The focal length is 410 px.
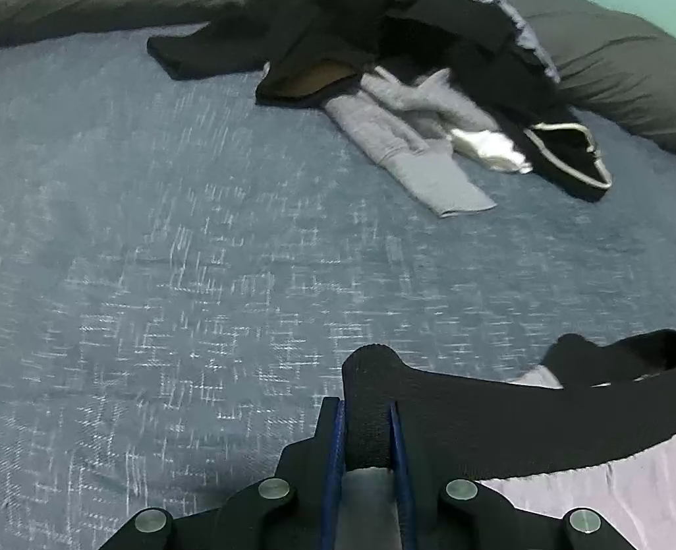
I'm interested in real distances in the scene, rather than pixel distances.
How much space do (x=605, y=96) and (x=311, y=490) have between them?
2.795ft

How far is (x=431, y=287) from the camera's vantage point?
26.2cm

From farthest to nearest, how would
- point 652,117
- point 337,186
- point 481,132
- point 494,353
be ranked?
point 652,117 → point 481,132 → point 337,186 → point 494,353

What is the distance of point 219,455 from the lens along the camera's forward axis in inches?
6.58

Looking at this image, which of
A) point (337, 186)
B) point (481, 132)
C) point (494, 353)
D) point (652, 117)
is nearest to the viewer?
point (494, 353)

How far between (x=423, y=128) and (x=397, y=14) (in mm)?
149

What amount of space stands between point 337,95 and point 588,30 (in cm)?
59.8

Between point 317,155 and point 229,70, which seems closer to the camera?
point 317,155

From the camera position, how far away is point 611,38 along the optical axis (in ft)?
1.875

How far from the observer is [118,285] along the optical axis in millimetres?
214

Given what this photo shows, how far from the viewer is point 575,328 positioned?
0.879 ft

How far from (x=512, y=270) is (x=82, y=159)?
0.360m

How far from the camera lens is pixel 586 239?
0.356 m

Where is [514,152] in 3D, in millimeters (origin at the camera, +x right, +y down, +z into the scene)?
(189, -137, 400)

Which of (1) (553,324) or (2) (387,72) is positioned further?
(2) (387,72)

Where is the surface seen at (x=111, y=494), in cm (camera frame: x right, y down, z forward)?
(-10.4, 9.5, 14.1)

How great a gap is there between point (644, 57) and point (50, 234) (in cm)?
100.4

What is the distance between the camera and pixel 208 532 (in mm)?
67

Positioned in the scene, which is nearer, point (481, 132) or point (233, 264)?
point (233, 264)

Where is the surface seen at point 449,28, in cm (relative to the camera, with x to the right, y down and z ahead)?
(11.2, -26.5, 36.4)

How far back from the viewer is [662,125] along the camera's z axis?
64.1 cm

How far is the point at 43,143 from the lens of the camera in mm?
285

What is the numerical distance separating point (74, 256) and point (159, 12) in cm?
42.4
